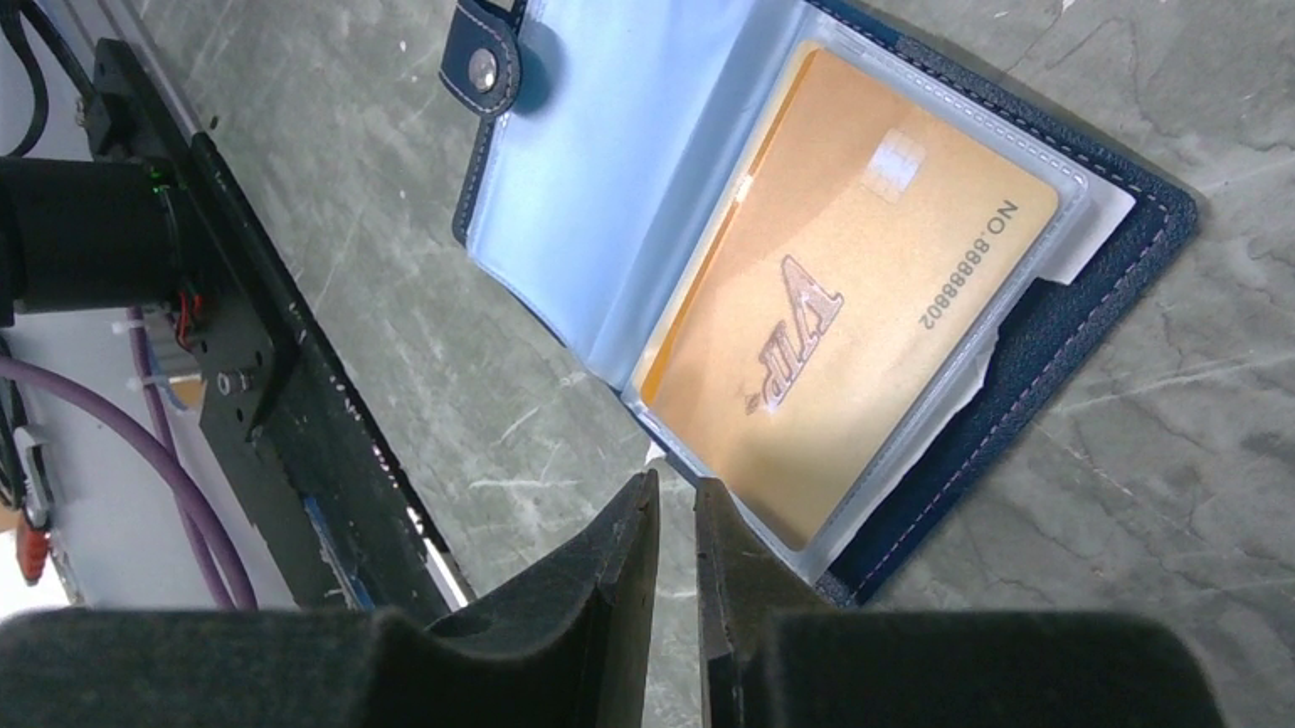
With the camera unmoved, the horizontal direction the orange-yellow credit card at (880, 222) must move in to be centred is left.
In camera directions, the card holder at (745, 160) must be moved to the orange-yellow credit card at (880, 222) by 2 cm right, 2 cm down and 1 cm back.
